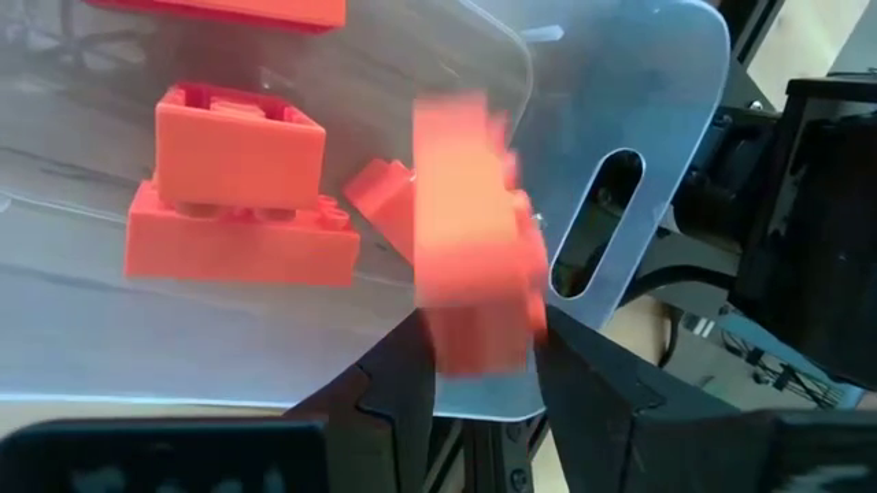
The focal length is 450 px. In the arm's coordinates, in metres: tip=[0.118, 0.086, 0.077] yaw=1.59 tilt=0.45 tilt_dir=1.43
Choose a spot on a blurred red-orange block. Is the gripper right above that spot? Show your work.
Blurred red-orange block: at (472, 260)
Where the gripper would land: (488, 323)
Offset right in the image ~ -0.008 m
Offset up in the image ~ 0.021 m
Image right, in the arm's axes = (cos(yaw), sin(yaw)) = (cos(1.59), sin(1.59)) = (-0.019, 1.000)
Image up, in the arm's axes = (-sin(yaw), cos(yaw)) = (-1.000, -0.019)
Move = offset right * image right + offset up * image up = -0.008 * (-0.019, 1.000) + 0.021 * (-1.000, -0.019) = (-0.021, -0.008) m
Goal = tip + move = (0.118, 0.086) + (-0.021, -0.008) = (0.097, 0.078) m
Distance to move = sqrt((-0.021)**2 + (-0.008)**2) = 0.022 m
Lined up (within 0.02 m)? 0.022 >= 0.02, so no
